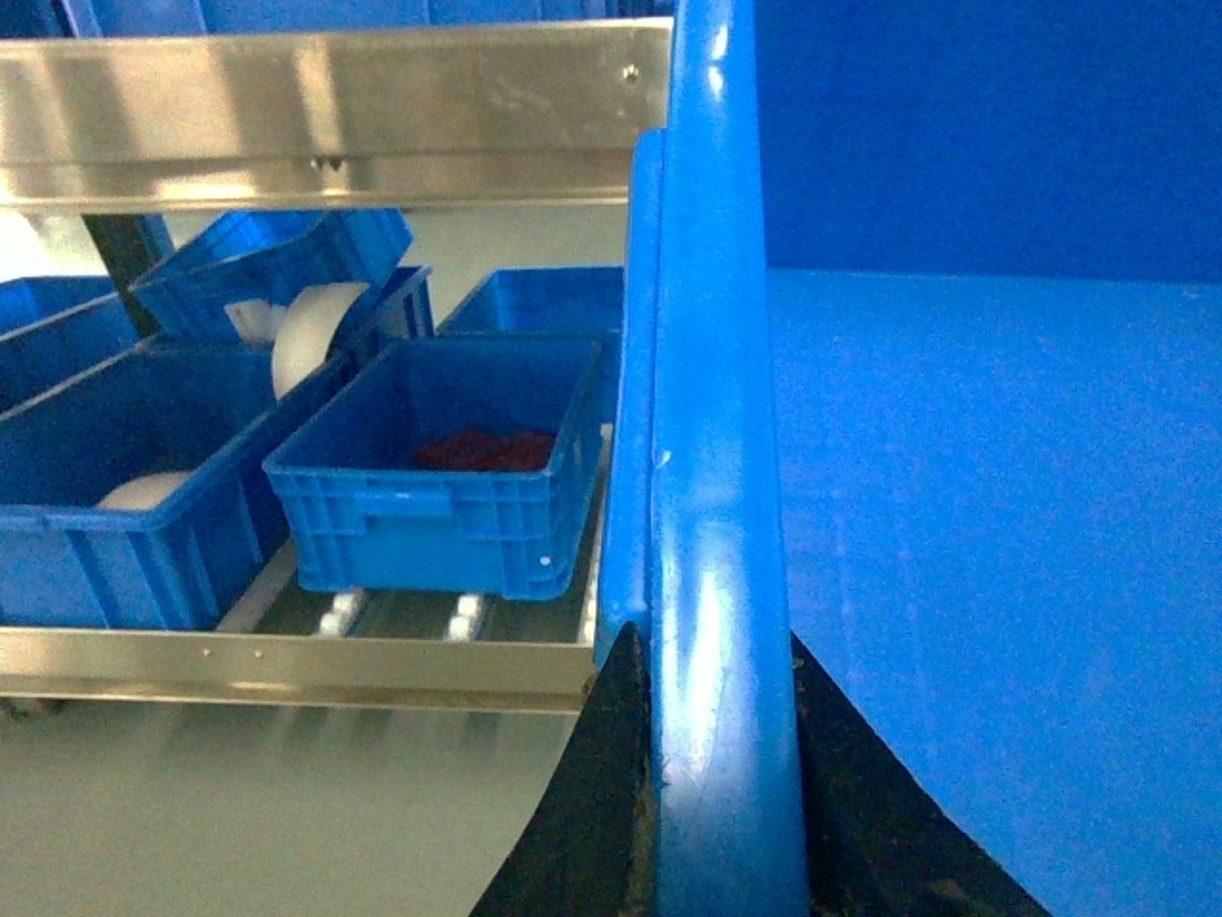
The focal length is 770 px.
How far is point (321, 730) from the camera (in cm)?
104.4
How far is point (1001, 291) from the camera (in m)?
0.313
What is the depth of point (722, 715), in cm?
7.5
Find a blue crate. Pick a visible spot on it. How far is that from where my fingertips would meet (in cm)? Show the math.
Where the fingertips would meet: pixel (695, 648), depth ≈ 10.0 cm
Blue crate: pixel (379, 524), depth ≈ 84.3 cm
Forward = object depth − fingertip depth = 84.3 − 10.0 = 74.3 cm
Right of the fingertips ≈ -28.1 cm
Down from the fingertips ≈ 3.3 cm
Straight-line distance = √(forward² + right² + down²) = √(74.3² + (-28.1)² + 3.3²) = 79.5 cm
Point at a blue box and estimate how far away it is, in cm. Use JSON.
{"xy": [62, 323], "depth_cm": 123.0}
